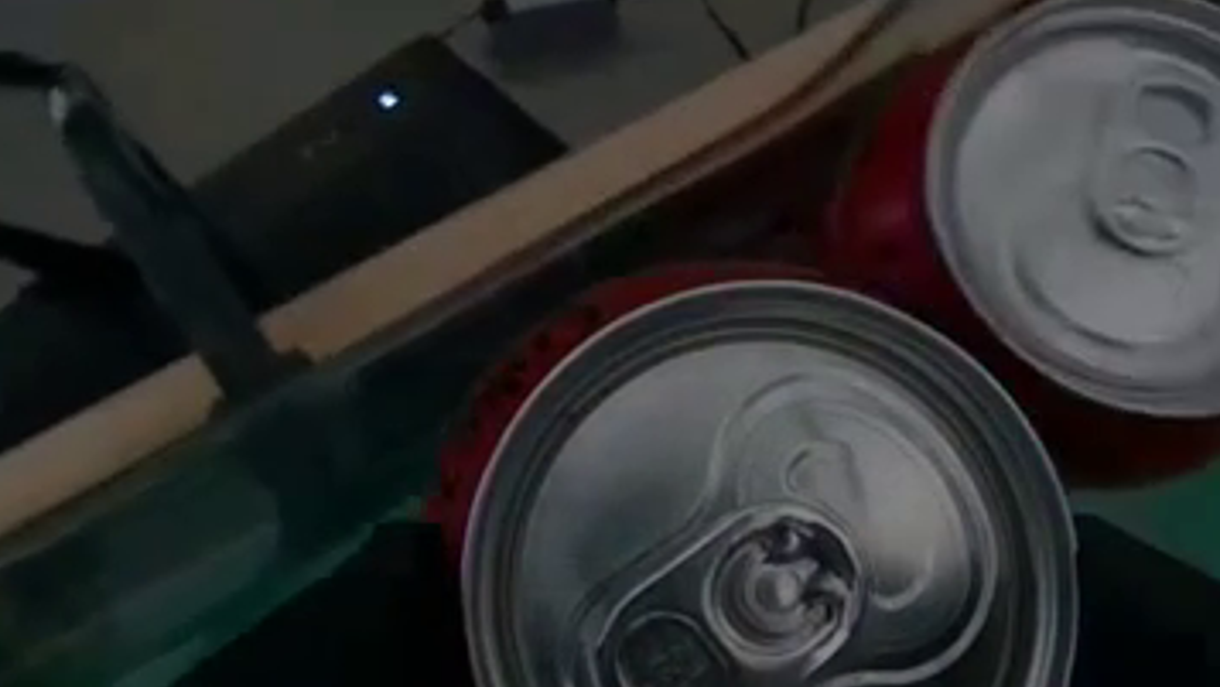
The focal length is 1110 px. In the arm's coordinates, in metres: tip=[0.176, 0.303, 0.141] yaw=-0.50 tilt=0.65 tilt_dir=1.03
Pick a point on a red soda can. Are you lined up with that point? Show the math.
Red soda can: pixel (770, 596)
Going straight down, the gripper lands at: (714, 575)
Gap right in the picture ~ 0.003 m
Gap up in the picture ~ -0.003 m
Picture right, in the arm's axes = (cos(yaw), sin(yaw)) = (cos(-0.50), sin(-0.50)) = (0.878, -0.479)
Picture up, in the arm's axes = (-sin(yaw), cos(yaw)) = (0.479, 0.878)
Move = gap right * picture right + gap up * picture up = 0.003 * (0.878, -0.479) + (-0.003) * (0.479, 0.878) = (0.001, -0.004) m
New position = tip + move = (0.176, 0.303) + (0.001, -0.004) = (0.177, 0.299) m
Distance to move = sqrt(0.001**2 + (-0.004)**2) = 0.004 m
Lined up (within 0.02 m)? 0.004 < 0.02, so yes
